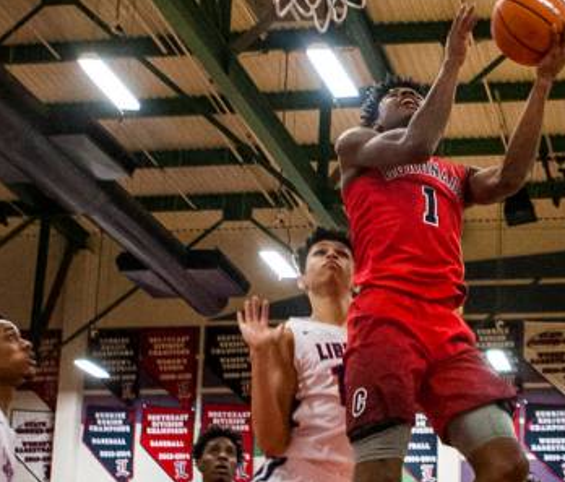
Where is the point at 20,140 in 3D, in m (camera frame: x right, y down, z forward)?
(-2.93, -1.12, 15.59)

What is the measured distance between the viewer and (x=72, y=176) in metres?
16.8

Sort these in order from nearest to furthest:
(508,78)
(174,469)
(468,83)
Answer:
(468,83) → (508,78) → (174,469)

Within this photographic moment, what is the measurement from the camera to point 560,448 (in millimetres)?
24053

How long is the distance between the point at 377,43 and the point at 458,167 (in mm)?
13621

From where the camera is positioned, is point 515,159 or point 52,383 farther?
point 52,383

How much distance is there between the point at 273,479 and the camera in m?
5.27

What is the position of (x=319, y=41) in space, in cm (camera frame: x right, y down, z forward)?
(42, -227, 1560)

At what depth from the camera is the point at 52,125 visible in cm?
1583

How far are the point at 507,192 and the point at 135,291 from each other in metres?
22.1

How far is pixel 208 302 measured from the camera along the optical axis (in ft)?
71.3

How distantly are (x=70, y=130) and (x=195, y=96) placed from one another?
18.8 ft

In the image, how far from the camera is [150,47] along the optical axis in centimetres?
1964

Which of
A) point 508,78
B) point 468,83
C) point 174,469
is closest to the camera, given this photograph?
point 468,83

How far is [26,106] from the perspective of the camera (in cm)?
1549

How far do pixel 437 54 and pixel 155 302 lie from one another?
385 inches

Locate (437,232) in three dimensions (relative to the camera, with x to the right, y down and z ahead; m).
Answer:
(0.55, -0.03, 4.83)

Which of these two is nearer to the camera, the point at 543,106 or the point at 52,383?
the point at 543,106

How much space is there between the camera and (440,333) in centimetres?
461

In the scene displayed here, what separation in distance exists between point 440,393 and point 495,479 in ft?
1.14

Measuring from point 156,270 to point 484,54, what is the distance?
5.73 meters

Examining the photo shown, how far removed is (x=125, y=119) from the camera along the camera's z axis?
22.2m
